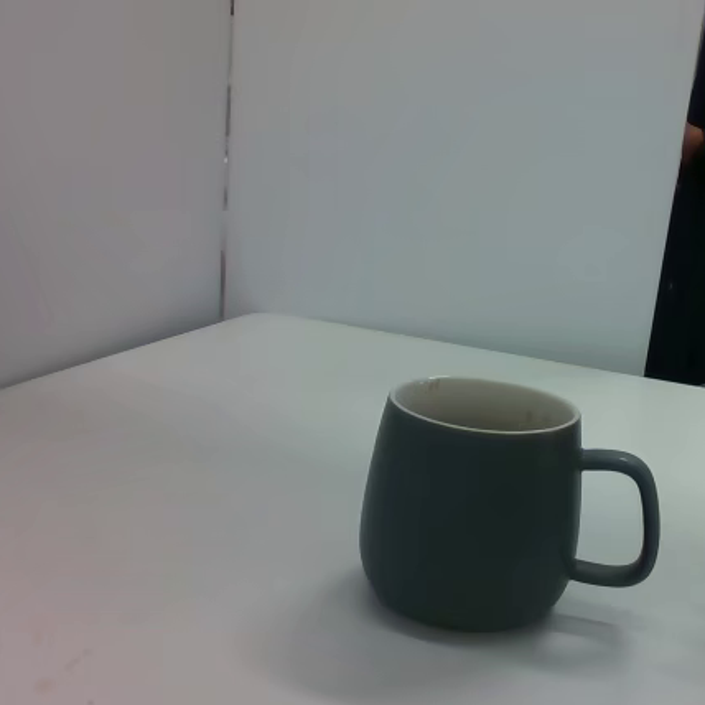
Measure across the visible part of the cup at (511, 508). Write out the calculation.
Real size ≈ 10.8 cm
Opposite edges: (500, 631), (523, 386)
Size in the image = √((523 − 500)² + (631 − 386)²) = 246 px
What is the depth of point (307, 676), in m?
0.369
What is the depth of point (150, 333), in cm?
83.7
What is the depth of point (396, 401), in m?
0.411
